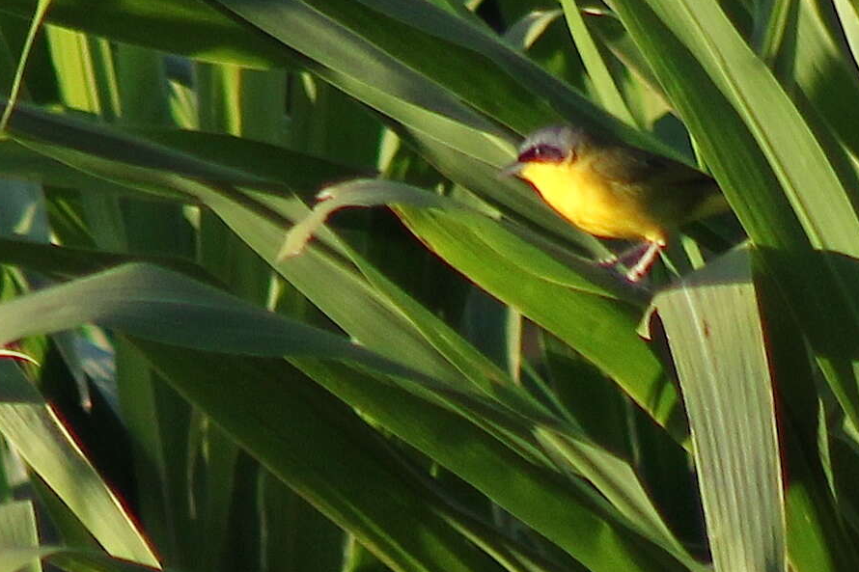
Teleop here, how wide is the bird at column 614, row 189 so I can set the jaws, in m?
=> About 0.06 metres.
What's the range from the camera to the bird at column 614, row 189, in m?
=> About 1.33 metres.
